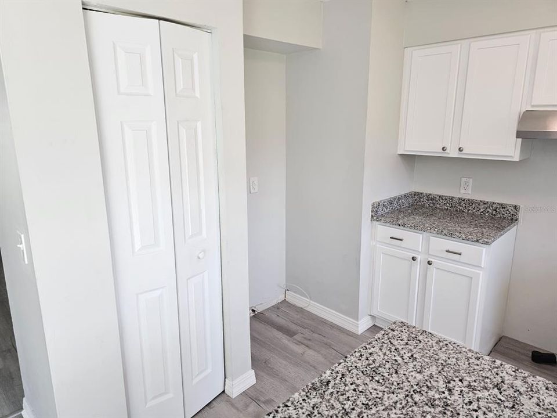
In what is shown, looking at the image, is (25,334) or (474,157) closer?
(25,334)

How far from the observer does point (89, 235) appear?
1.47m

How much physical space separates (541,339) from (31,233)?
313 centimetres

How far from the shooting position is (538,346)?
269 cm

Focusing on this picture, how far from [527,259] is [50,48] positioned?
2987 mm

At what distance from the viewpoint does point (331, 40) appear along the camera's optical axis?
268cm

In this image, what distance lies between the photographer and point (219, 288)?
6.81 feet

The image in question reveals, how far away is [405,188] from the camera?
307 cm

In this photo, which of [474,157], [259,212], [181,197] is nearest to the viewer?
[181,197]

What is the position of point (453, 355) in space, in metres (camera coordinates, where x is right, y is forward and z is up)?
(0.48, 1.05, -0.40)

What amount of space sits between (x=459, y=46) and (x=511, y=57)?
33 cm

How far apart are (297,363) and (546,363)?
1.64 m

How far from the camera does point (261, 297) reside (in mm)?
3219

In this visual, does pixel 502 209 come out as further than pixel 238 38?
Yes

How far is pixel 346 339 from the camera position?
111 inches

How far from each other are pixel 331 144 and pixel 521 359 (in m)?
1.96

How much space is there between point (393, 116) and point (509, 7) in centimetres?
91

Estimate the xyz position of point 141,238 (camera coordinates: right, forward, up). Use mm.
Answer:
(-606, 1684, -132)

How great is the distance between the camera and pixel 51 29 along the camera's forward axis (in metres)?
1.29

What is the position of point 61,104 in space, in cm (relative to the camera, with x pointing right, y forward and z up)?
(-76, 134, 36)

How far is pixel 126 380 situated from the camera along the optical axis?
5.69 feet

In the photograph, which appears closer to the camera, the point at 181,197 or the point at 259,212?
the point at 181,197

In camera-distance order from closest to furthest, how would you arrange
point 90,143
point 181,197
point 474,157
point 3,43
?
1. point 3,43
2. point 90,143
3. point 181,197
4. point 474,157
